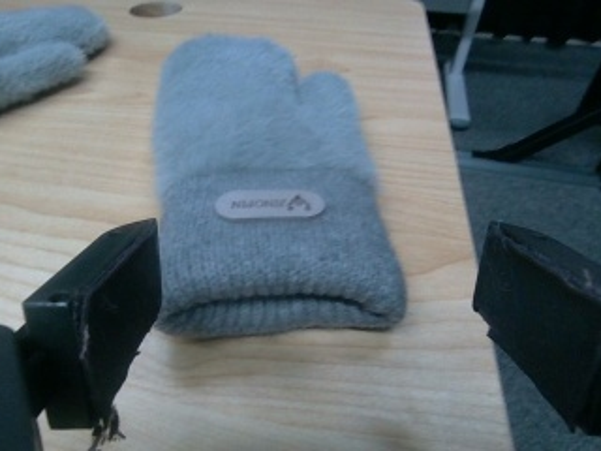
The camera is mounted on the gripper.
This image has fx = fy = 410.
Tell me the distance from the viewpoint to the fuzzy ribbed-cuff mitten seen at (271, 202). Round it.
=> About 14cm.
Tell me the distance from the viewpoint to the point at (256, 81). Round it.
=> About 21cm.
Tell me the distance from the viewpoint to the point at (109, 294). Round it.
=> About 7cm.
